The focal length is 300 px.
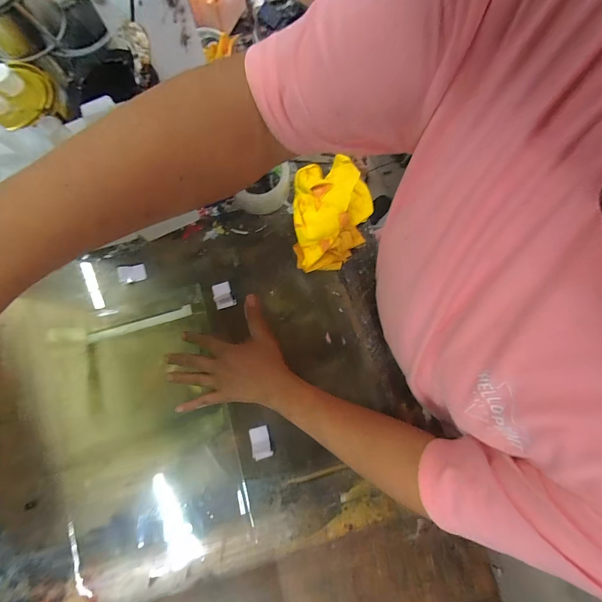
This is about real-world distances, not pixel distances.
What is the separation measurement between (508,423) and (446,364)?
2.76 inches

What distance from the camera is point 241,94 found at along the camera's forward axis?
0.736 feet

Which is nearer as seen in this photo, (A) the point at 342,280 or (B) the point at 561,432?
(B) the point at 561,432

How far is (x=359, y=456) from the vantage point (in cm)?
35.7

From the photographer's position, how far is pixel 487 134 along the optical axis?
0.207 meters

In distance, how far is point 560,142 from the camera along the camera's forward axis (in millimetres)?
178

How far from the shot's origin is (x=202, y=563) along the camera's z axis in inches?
16.49

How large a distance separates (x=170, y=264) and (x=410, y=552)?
1.835 feet

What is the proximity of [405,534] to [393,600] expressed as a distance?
0.267 feet

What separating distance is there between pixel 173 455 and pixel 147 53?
0.521 m

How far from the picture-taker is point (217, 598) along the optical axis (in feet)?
1.342

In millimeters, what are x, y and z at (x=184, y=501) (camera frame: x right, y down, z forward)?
(-168, 288, 437)

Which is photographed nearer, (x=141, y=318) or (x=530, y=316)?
(x=530, y=316)

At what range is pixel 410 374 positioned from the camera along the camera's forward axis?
40.2 centimetres

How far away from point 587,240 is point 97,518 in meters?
0.631

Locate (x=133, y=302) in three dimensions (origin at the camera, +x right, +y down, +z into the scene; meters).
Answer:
(-0.270, 0.002, 0.488)

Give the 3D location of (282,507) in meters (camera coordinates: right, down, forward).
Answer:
(-0.026, 0.294, 0.433)

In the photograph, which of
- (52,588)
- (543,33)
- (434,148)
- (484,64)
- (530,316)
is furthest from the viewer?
(52,588)

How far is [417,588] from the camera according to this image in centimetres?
41.8

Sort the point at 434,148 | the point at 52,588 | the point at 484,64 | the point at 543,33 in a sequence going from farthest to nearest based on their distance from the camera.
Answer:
the point at 52,588 → the point at 434,148 → the point at 484,64 → the point at 543,33

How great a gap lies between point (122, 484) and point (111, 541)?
2.84 inches

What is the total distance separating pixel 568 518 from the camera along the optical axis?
0.213m

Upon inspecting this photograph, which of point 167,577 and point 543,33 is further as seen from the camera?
point 167,577
